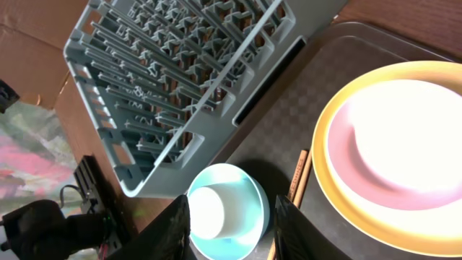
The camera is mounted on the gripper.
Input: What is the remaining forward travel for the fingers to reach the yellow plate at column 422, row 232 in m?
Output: 0.089
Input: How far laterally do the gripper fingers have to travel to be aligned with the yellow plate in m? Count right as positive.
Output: +0.183
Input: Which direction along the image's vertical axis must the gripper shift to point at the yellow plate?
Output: down
